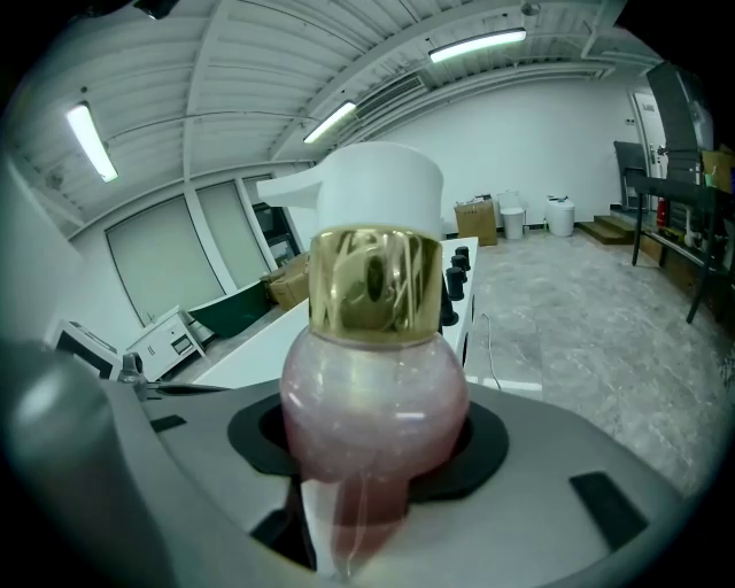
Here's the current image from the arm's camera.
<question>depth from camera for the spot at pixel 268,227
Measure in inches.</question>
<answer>122</answer>
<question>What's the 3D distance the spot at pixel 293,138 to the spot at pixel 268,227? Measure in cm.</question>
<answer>178</answer>
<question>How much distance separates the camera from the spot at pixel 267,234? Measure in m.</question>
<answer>3.10</answer>
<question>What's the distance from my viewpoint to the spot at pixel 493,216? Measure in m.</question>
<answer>1.85</answer>
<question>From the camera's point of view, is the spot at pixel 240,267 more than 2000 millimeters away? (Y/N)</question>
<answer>Y</answer>
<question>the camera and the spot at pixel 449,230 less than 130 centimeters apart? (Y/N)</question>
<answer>N</answer>
